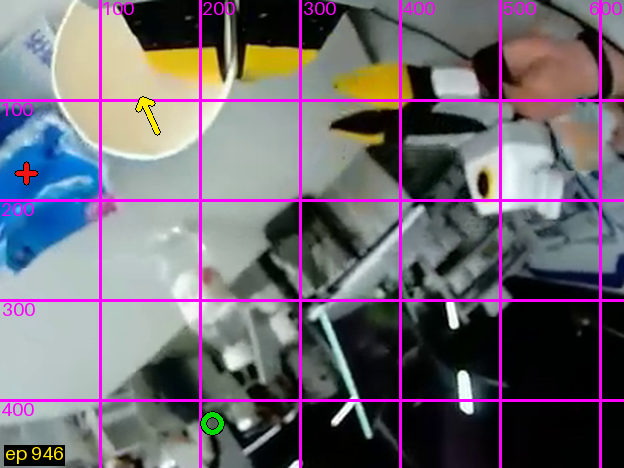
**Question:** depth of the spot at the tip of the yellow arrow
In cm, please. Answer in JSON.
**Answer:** {"result_cm": 10.4}

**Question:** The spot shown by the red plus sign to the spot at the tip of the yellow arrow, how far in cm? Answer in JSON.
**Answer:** {"result_cm": 12.7}

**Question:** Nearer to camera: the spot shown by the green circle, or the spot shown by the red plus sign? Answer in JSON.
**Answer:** {"result": "spot shown by the red plus sign"}

